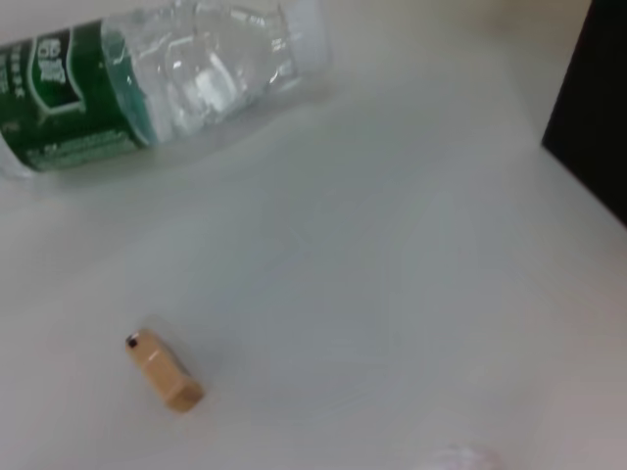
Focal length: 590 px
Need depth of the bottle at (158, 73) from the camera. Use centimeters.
26.2 cm
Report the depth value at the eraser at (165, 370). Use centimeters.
23.0 cm
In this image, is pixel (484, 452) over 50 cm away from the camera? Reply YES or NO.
NO
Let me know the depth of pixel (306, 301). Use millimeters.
255 mm
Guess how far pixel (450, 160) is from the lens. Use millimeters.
277 mm
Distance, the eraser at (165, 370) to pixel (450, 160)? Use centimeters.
15.6 cm
